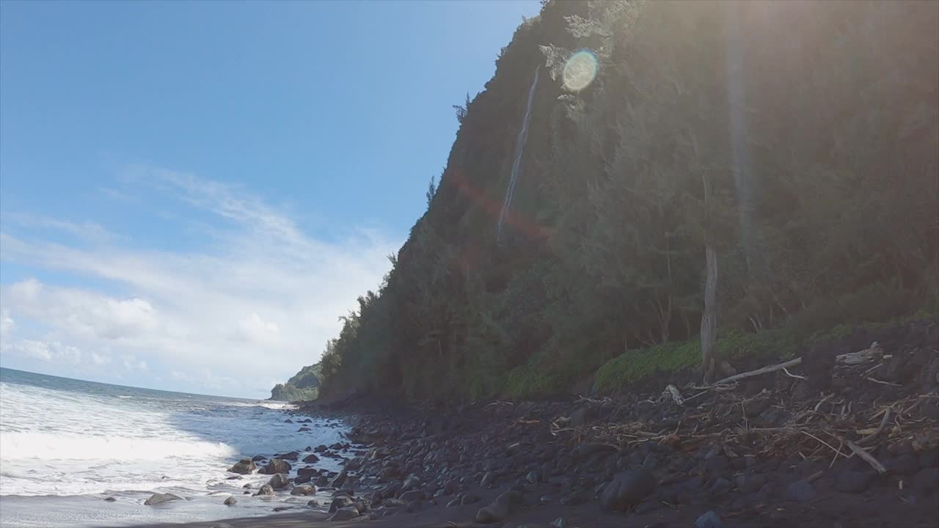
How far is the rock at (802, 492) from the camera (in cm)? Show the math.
Endpoints: (786, 491), (815, 491)
True size ≈ 21.1 cm
Size in the image = 815 − 786 = 29 px
Focal length ≈ 580 px
Depth = focal length × true size ÷ size in the image = 580 × 21.1 ÷ 29 = 422.0 cm
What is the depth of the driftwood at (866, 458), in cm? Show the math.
Endpoints: (844, 440), (886, 472)
True size ≈ 39.4 cm
Size in the image = √((886 − 844)² + (472 − 440)²) = 53 px
Depth = focal length × true size ÷ size in the image = 580 × 39.4 ÷ 53 = 431.2 cm
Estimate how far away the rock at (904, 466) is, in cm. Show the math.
Endpoints: (888, 465), (919, 465)
True size ≈ 21.7 cm
Size in the image = 919 − 888 = 31 px
Depth = focal length × true size ÷ size in the image = 580 × 21.7 ÷ 31 = 406.0 cm
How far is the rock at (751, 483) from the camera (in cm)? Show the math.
Endpoints: (735, 483), (765, 481)
True size ≈ 23.9 cm
Size in the image = √((765 − 735)² + (483 − 481)²) = 30 px
Depth = focal length × true size ÷ size in the image = 580 × 23.9 ÷ 30 = 462.1 cm
